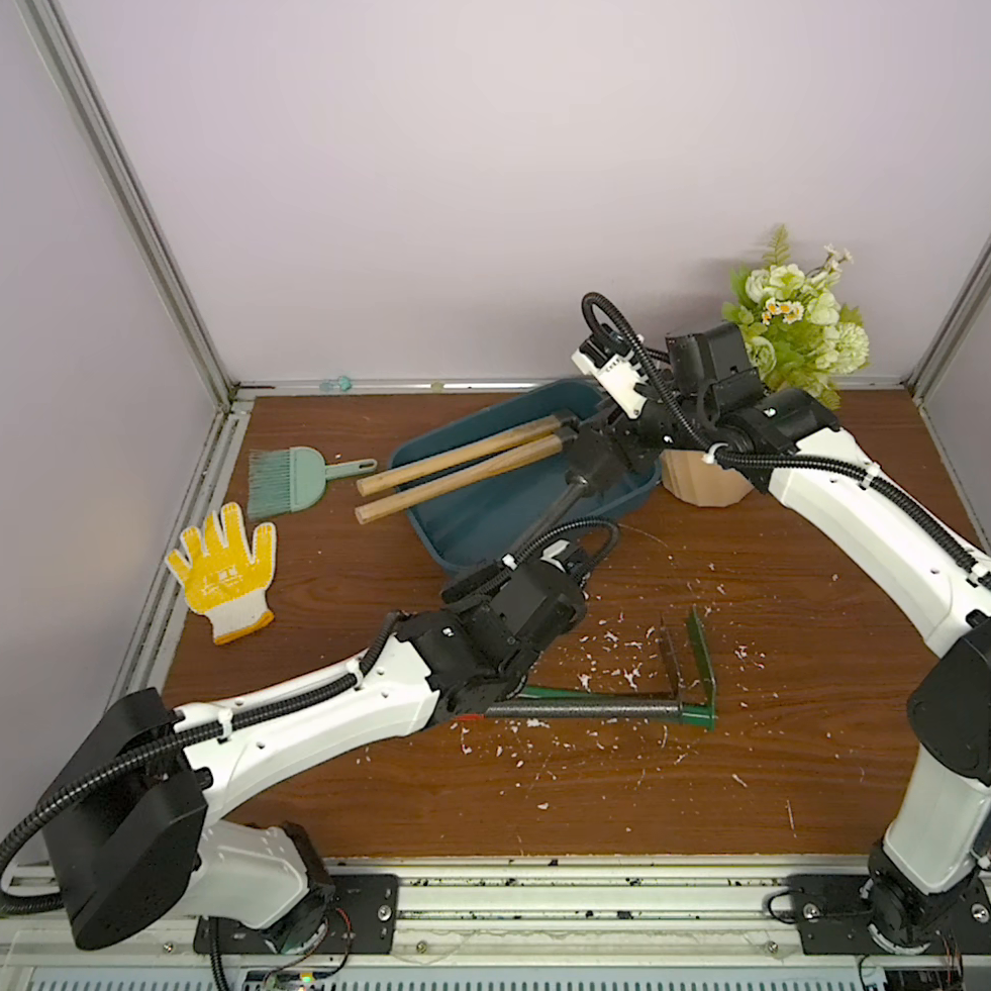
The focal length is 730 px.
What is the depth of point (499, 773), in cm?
84.6
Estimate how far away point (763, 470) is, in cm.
59.3
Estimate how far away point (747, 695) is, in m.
0.898
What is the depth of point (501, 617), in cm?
62.5
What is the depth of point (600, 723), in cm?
87.7
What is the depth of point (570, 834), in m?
0.799
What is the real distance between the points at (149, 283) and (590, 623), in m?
0.796
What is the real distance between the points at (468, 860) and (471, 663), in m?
0.350
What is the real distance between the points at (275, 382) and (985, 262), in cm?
113.6
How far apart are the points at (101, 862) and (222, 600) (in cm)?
59.7
